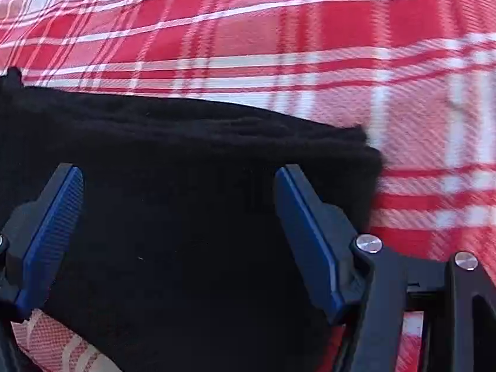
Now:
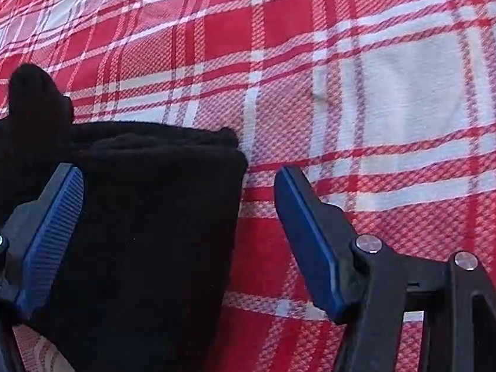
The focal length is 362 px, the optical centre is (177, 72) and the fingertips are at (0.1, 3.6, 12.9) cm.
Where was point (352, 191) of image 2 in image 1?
[490, 205]
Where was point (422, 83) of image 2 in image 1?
out of view
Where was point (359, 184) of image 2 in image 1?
out of view
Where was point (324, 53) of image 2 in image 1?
[459, 62]
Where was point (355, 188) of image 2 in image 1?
[492, 202]
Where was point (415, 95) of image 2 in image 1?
out of view
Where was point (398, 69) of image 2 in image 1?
out of view
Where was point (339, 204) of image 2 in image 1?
[477, 217]
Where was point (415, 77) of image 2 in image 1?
out of view
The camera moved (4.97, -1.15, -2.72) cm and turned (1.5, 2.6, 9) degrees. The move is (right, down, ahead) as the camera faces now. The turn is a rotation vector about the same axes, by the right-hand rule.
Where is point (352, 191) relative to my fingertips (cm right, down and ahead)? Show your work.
Same point in image 1: (490, 205)
Lens distortion: too large to triangulate
Depth ≈ 11.9 cm
Right of the camera ≈ 6.6 cm
Down from the camera ≈ 4.5 cm
Offset = (right, down, depth) - fingertips = (6.6, 4.5, 11.9) - (0.1, 3.6, 12.9) = (6.5, 0.9, -1.0) cm
Between the fingers? no
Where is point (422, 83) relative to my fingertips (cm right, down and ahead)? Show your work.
Same point in image 1: out of view, so can't triangulate
Depth ≈ 11.6 cm
Right of the camera ≈ 9.4 cm
Down from the camera ≈ 0.4 cm
Offset = (right, down, depth) - fingertips = (9.4, 0.4, 11.6) - (0.1, 3.6, 12.9) = (9.3, -3.2, -1.3) cm
Between the fingers? no
